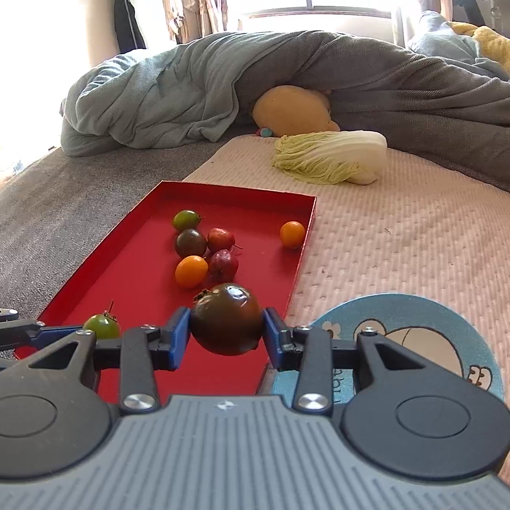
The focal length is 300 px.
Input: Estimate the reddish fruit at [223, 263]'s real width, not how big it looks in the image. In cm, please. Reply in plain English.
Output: 3.0 centimeters or so.
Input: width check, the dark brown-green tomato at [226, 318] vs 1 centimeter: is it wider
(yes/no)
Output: yes
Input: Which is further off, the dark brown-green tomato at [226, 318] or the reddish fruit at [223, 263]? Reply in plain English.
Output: Probably the reddish fruit.
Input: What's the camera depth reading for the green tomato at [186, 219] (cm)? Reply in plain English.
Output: 38.5 centimeters, roughly.
